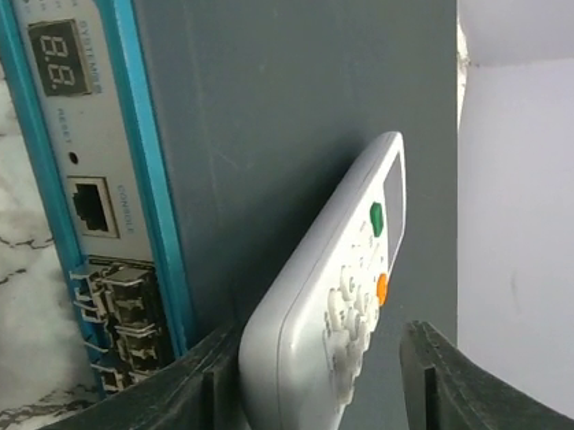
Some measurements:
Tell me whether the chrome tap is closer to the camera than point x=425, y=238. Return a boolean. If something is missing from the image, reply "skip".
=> skip
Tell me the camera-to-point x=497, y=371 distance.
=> Roughly 48.7 cm
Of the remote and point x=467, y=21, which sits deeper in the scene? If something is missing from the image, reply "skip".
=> Point x=467, y=21
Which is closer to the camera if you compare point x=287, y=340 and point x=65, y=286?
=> Point x=287, y=340
